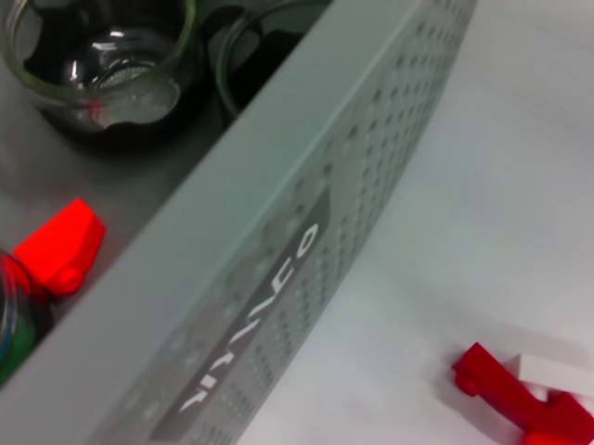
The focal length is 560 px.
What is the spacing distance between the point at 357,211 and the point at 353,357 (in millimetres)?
74

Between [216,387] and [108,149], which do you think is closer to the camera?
[216,387]

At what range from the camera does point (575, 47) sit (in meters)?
0.266

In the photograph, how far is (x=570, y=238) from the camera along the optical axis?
227 mm

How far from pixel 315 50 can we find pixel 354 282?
158 mm

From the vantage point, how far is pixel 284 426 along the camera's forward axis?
0.202 metres

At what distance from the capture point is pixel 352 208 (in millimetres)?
148

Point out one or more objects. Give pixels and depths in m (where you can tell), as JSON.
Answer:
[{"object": "grey-green bin", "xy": [306, 176]}, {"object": "red block", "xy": [59, 245], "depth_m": 0.209}]

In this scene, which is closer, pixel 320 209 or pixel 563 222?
pixel 320 209

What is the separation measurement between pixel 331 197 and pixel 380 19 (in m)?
0.050

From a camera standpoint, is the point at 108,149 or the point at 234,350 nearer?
the point at 234,350

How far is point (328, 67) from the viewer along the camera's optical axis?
0.234 ft

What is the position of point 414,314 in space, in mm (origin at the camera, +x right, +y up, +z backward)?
(47, -34, -216)

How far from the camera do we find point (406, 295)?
0.719 ft

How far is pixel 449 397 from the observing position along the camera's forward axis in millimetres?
204

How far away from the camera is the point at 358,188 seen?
0.143m

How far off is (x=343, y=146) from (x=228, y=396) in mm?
65

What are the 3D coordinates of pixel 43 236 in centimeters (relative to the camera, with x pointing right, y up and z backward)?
(-9.1, -0.4, -20.9)
